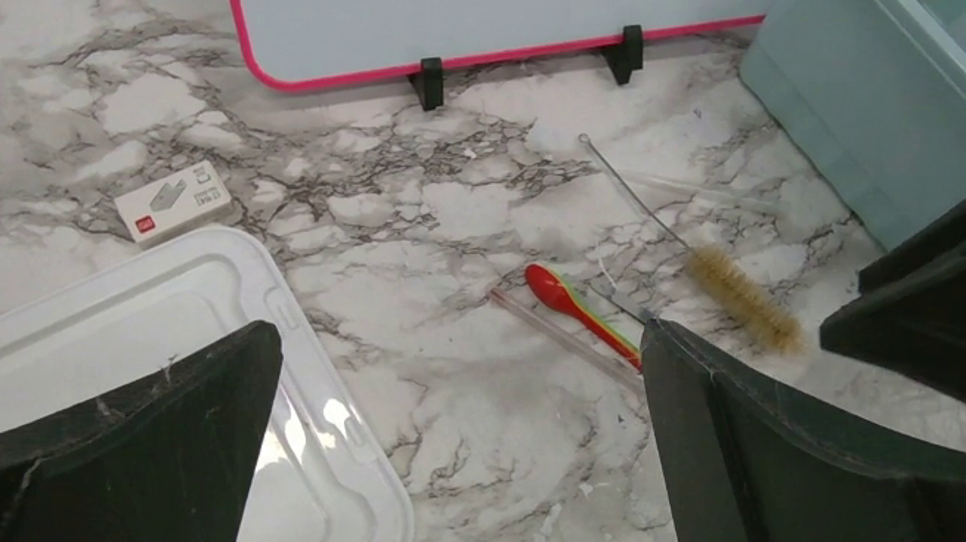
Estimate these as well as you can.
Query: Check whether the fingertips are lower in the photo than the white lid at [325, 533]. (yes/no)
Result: No
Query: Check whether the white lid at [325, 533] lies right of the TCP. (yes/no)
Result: No
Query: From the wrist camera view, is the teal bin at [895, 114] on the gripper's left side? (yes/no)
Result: No
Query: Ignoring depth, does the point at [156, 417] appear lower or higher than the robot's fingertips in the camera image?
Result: Lower
